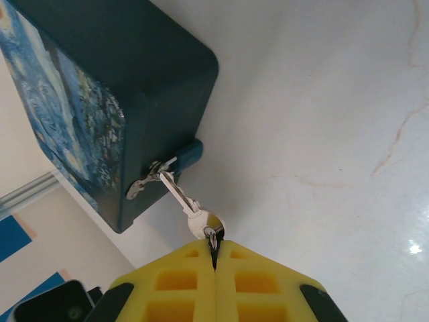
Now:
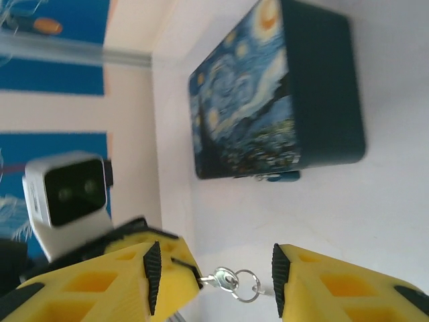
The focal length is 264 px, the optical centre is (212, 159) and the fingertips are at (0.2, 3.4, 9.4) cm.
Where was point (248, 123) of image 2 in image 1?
[77, 125]
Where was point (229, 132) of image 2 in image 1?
[84, 156]
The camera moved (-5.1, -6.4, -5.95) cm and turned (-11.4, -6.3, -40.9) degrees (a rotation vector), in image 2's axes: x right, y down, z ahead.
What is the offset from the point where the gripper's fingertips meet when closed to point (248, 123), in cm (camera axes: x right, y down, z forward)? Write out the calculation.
Match in image 1: (77, 125)
Lens distortion: small
Without the rotation = (77, 125) rotated by (11.4, 6.3, 40.9) degrees = (175, 1)
Disparity in y = 1 - 123 = -122 px
Pixels from centre = 1 - 159 = -158 px
Depth = (focal length * move down - pixels from centre * move ahead) / disparity = (264 * (-6.4) - (-158) * (-5.95)) / (-122) = (-1689.6 - 940.1) / (-122) = -2629.7 / (-122) = 21.6 cm
Right of the camera = (x - centre x) * depth / focal length = (248 - 212) * 21.6 / 264 = 2.9 cm
Down from the camera = (y - centre y) * depth / focal length = (123 - 159) * 21.6 / 264 = -2.9 cm
From the fingertips = (right, down, depth) - fingertips = (2.9, -2.9, 21.6) - (0.2, 3.4, 9.4) = (2.7, -6.3, 12.2) cm
Between the fingers? no
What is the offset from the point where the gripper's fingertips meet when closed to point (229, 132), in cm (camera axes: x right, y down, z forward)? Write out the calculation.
Match in image 1: (84, 156)
Lens distortion: small
Without the rotation = (84, 156) rotated by (11.4, 6.3, 40.9) degrees = (161, 33)
Disparity in y = 33 - 132 = -99 px
Pixels from centre = 33 - 159 = -126 px
Depth = (focal length * move down - pixels from centre * move ahead) / disparity = (264 * (-6.4) - (-126) * (-5.95)) / (-99) = (-1689.6 - 749.7) / (-99) = -2439.3 / (-99) = 24.6 cm
Right of the camera = (x - centre x) * depth / focal length = (229 - 212) * 24.6 / 264 = 1.6 cm
Down from the camera = (y - centre y) * depth / focal length = (132 - 159) * 24.6 / 264 = -2.5 cm
From the fingertips = (right, down, depth) - fingertips = (1.6, -2.5, 24.6) - (0.2, 3.4, 9.4) = (1.4, -5.9, 15.2) cm
Between the fingers? no
